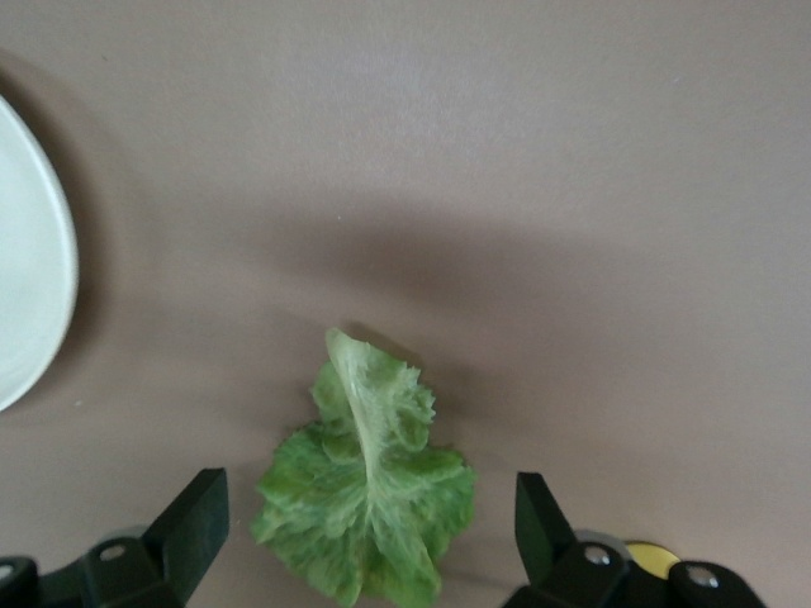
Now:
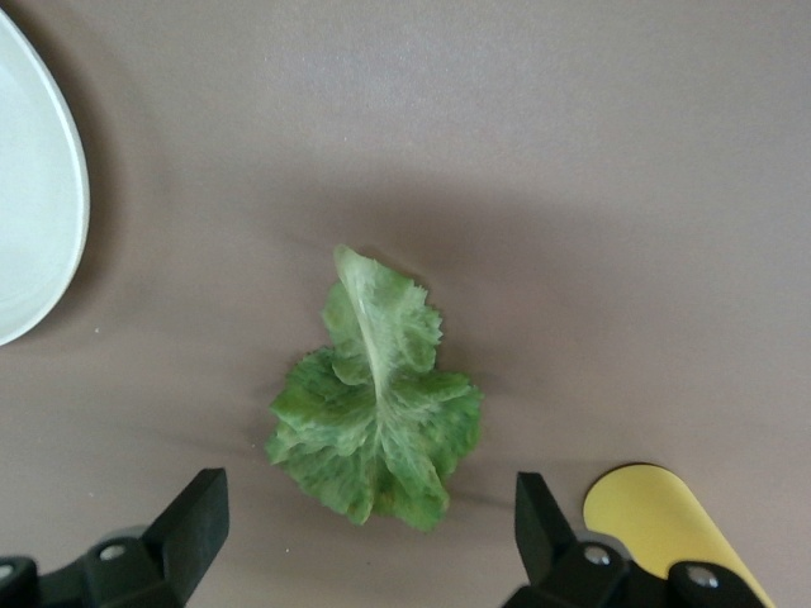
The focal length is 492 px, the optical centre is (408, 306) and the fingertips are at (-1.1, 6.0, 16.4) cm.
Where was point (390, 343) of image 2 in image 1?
[382, 424]
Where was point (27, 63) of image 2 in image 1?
[16, 138]
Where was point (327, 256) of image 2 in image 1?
[319, 333]
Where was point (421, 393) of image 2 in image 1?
[413, 473]
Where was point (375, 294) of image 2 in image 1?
[367, 376]
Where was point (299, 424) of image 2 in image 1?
[287, 505]
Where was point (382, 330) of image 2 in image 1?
[374, 411]
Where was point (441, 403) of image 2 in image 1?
[434, 483]
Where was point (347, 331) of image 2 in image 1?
[338, 410]
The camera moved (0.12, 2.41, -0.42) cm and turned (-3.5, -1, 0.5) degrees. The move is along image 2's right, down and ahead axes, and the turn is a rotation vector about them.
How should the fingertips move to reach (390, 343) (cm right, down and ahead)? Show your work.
Same point in image 1: (382, 424)
Lens distortion: small
Corrected for the turn = (382, 424) rotated by (3.5, 1, -0.5) degrees = (392, 393)
Parallax in y = 393 - 343 = 50 px
Pixels from centre = 393 - 306 = 87 px
Depth = (focal length · move down - pixels from centre · move ahead) / parallax = (492 · 2.41 - 87 · (-0.42)) / 50 = (1185.72 - (-36.54)) / 50 = 1222.26 / 50 = 24.4 cm
Right of the camera = (x - centre x) · depth / focal length = (390 - 408) · 24.4 / 492 = -0.9 cm
Down from the camera = (y - centre y) · depth / focal length = (343 - 306) · 24.4 / 492 = 1.8 cm
From the fingertips = (right, down, depth) - fingertips = (-0.9, 1.8, 24.4) - (-1.1, 6.0, 16.4) = (0.2, -4.2, 8.0) cm
Between the fingers? no
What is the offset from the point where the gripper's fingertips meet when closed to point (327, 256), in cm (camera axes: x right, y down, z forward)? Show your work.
Same point in image 1: (319, 333)
Lens distortion: small
Corrected for the turn = (319, 333) rotated by (3.5, 1, -0.5) degrees = (328, 304)
Parallax in y = 304 - 256 = 48 px
Pixels from centre = 304 - 306 = -2 px
Depth = (focal length · move down - pixels from centre · move ahead) / parallax = (492 · 2.41 - (-2) · (-0.42)) / 48 = (1185.72 - 0.84) / 48 = 1184.88 / 48 = 24.7 cm
Right of the camera = (x - centre x) · depth / focal length = (327 - 408) · 24.7 / 492 = -4.1 cm
Down from the camera = (y - centre y) · depth / focal length = (256 - 306) · 24.7 / 492 = -2.5 cm
From the fingertips = (right, down, depth) - fingertips = (-4.1, -2.5, 24.7) - (-1.1, 6.0, 16.4) = (-3.0, -8.5, 8.3) cm
Between the fingers? no
